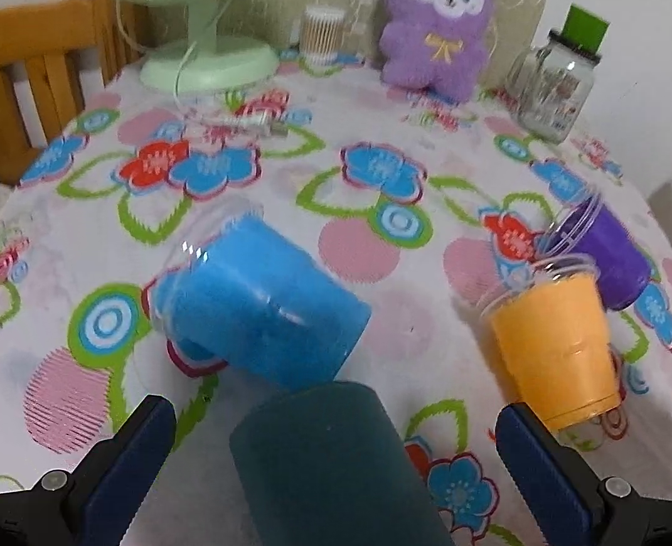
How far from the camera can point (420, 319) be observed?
224 mm

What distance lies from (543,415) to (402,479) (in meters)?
0.095

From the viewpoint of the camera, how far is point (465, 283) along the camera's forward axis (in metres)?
0.248

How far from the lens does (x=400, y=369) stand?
202 millimetres

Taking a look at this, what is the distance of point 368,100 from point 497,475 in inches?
15.07

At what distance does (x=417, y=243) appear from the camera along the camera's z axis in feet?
0.867

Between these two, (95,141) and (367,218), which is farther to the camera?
(95,141)

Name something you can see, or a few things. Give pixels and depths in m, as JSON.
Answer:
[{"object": "purple cup", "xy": [606, 245], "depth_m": 0.222}, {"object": "dark teal cup", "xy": [347, 516], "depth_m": 0.103}, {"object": "blue cup", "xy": [261, 303], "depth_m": 0.148}, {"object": "orange cup", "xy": [555, 346], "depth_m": 0.163}]

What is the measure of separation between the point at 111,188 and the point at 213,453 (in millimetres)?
215

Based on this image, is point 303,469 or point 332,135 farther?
point 332,135

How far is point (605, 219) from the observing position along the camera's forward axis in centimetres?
22.4

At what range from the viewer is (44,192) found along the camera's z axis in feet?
0.814

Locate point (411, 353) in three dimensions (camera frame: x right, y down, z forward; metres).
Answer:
(0.042, 0.045, 0.209)

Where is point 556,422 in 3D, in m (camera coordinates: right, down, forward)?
(0.108, 0.072, 0.156)

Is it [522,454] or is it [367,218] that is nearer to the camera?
[522,454]

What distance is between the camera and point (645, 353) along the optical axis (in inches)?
9.19

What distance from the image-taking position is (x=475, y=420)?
188mm

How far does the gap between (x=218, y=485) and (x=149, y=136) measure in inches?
11.63
